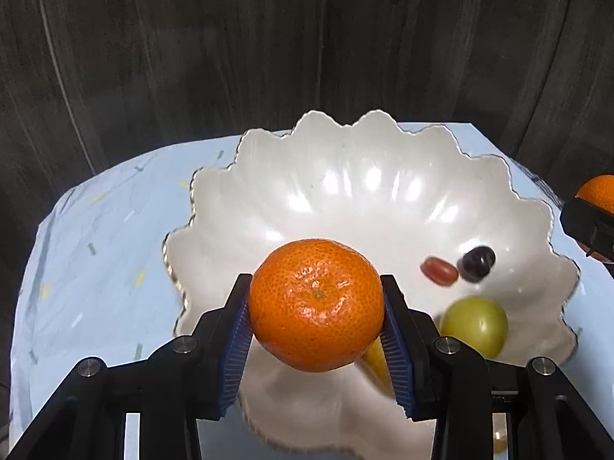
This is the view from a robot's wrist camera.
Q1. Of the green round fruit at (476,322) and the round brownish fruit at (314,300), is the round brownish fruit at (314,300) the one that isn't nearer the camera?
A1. no

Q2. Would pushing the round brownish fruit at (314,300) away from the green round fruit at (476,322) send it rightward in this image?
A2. no

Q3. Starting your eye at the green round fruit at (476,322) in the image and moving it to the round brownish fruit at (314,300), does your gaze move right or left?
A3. left

